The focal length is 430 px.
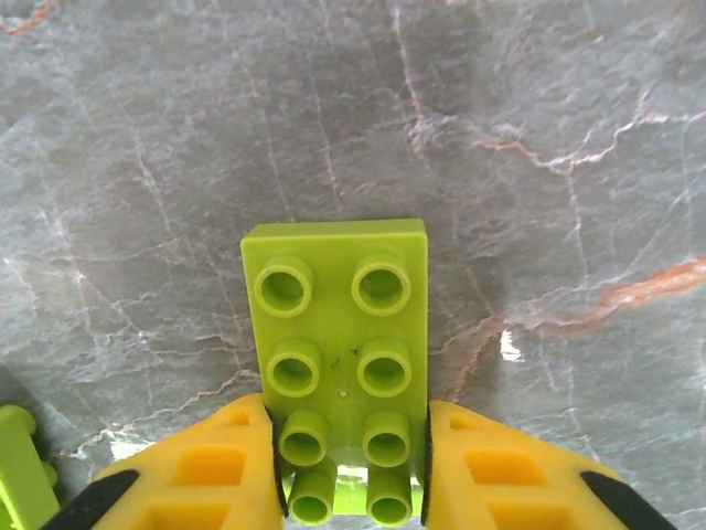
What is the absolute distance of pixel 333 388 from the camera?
8.1 centimetres

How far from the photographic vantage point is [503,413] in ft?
0.308

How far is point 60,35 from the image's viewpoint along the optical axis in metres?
0.072

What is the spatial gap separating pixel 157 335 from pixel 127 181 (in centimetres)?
3.3

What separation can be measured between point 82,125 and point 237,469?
66 millimetres

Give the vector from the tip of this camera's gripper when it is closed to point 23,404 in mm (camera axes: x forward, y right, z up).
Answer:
(6, -78, 2)

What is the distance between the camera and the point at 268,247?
0.239 feet

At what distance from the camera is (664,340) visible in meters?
0.086

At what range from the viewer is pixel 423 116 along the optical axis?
74 mm

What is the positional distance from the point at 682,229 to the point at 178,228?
9.5cm

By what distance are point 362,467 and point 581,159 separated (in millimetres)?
72

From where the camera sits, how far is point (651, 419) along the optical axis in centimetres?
9.3

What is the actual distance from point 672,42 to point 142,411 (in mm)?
125

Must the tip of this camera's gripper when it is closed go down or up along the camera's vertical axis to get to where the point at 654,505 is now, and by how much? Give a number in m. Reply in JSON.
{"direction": "down", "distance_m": 0.022}

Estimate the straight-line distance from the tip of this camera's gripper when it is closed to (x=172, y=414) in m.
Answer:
0.043

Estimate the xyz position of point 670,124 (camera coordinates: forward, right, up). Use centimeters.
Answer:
(7.3, 5.3, 2.3)

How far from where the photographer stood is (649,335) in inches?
3.39

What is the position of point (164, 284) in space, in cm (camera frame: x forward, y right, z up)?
(8.7, -3.9, -0.5)

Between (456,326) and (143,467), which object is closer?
(143,467)

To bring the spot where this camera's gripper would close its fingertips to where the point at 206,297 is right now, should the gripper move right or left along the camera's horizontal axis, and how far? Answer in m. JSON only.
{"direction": "left", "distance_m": 0.031}

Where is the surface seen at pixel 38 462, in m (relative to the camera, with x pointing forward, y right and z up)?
(0.097, -0.072, -0.045)

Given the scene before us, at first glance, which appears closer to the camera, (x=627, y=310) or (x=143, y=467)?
(x=143, y=467)

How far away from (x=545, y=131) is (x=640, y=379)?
56 mm

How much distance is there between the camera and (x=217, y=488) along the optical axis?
0.059 metres
